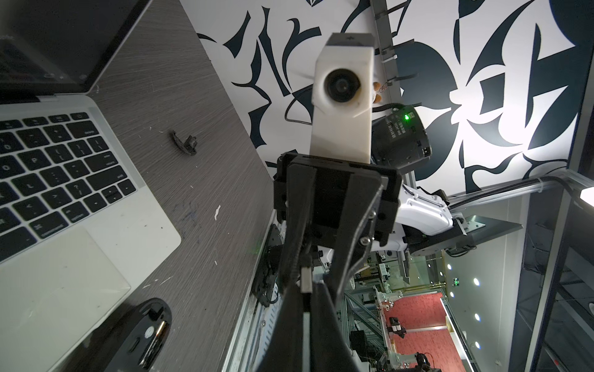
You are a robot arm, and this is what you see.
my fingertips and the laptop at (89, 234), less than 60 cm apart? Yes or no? Yes
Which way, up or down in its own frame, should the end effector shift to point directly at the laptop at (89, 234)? Down
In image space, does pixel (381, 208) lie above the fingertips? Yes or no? Yes
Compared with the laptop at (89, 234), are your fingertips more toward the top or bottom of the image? Bottom
